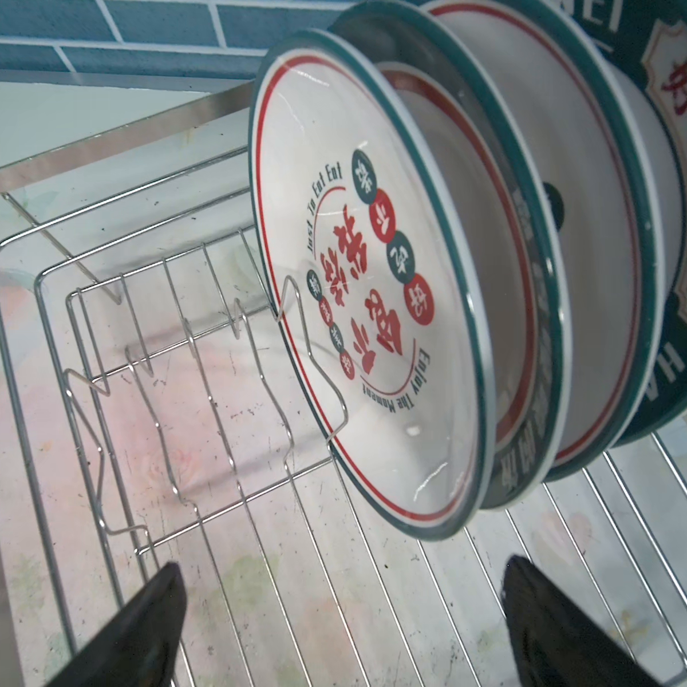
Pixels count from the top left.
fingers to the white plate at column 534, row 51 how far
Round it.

15 cm.

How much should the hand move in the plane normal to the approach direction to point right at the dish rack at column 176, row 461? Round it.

Move 11 cm to the left and 10 cm down.

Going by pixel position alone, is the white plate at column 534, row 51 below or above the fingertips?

In the image, the white plate at column 534, row 51 is above the fingertips.

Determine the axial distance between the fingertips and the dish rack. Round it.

16 cm.

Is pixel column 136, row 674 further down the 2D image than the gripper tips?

Yes.

